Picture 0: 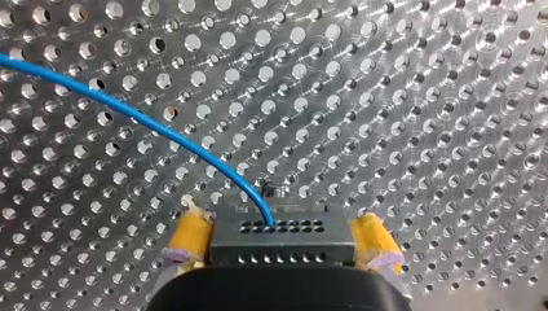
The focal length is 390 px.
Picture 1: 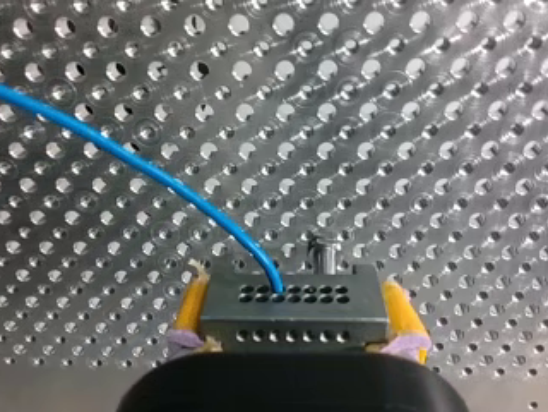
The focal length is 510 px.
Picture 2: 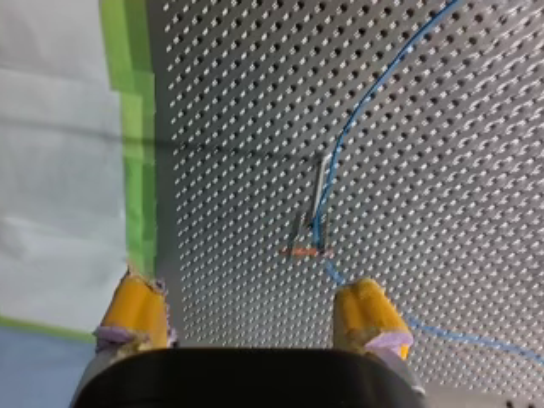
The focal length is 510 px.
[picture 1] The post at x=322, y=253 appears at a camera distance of 278mm.
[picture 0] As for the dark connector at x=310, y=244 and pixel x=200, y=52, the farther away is pixel x=200, y=52.
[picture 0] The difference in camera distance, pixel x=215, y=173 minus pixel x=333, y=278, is 176mm.
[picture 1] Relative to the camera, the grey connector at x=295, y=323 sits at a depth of 131mm.
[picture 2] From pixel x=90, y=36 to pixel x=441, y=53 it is 355mm.
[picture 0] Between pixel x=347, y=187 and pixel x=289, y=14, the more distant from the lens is pixel x=347, y=187.
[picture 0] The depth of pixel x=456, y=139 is 250mm.
